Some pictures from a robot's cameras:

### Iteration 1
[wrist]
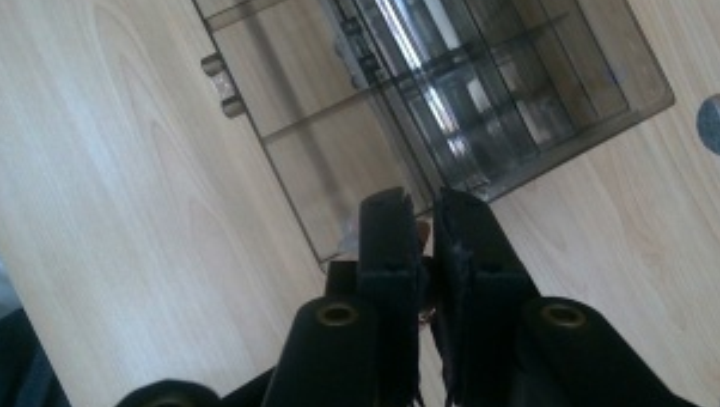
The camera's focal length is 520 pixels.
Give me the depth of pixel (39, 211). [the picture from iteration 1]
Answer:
0.342 m
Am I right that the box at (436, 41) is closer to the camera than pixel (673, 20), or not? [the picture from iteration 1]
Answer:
yes

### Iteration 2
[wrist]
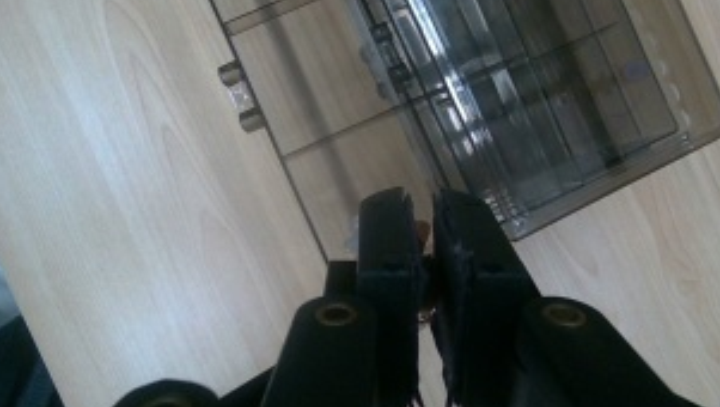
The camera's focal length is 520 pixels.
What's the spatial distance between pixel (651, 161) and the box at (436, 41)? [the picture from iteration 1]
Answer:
0.216 m
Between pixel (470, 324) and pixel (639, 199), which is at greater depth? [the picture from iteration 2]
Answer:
pixel (639, 199)
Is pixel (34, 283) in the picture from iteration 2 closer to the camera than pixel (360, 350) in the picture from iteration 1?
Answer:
no
